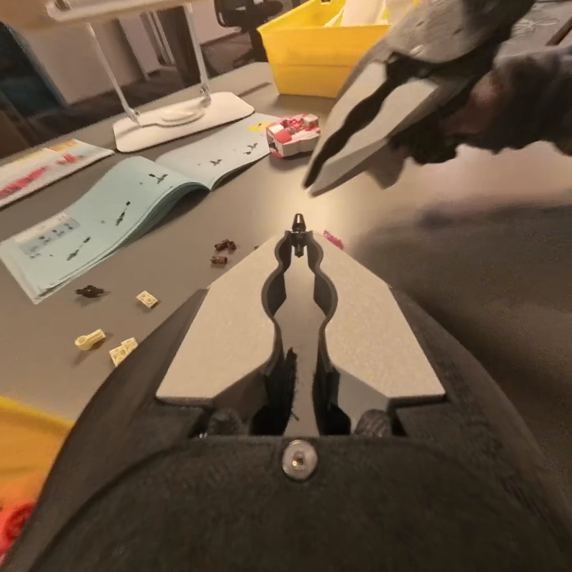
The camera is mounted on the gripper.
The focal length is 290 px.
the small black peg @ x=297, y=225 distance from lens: 14.5cm
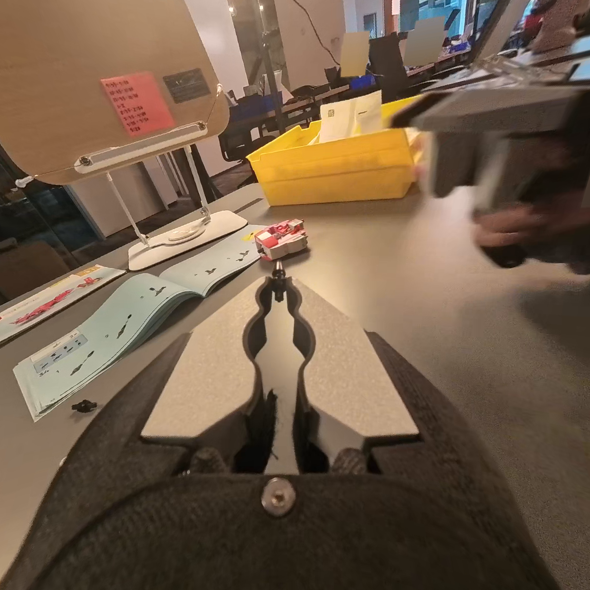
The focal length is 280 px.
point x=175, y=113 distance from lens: 47.1cm
